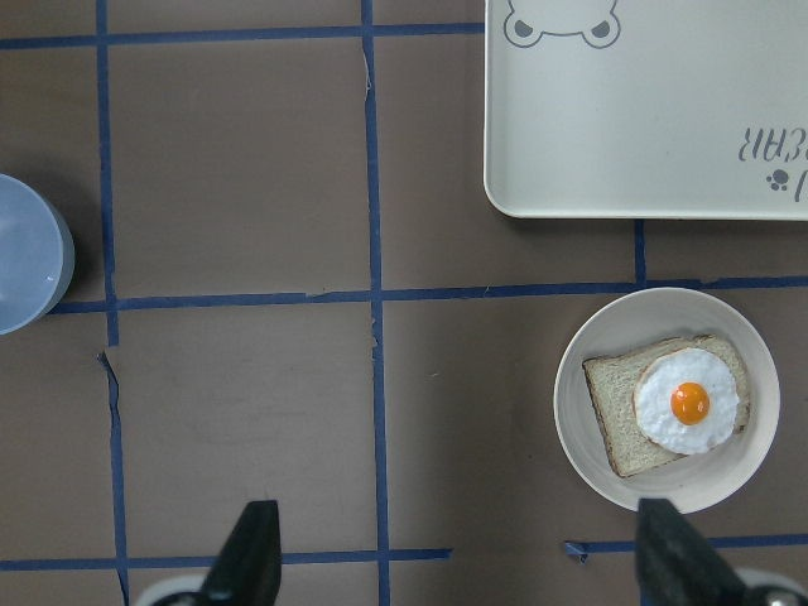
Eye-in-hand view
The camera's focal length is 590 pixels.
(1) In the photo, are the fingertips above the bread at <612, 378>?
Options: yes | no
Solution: no
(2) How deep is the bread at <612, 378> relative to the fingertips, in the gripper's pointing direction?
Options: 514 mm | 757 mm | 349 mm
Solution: 349 mm
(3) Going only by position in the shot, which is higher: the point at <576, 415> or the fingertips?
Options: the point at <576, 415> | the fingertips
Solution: the point at <576, 415>
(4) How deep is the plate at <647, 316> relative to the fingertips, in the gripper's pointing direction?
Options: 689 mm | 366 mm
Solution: 366 mm
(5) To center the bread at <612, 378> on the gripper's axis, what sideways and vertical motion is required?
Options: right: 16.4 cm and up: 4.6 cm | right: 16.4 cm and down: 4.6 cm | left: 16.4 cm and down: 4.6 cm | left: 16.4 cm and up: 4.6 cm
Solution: right: 16.4 cm and down: 4.6 cm
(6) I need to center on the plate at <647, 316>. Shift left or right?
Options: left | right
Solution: right
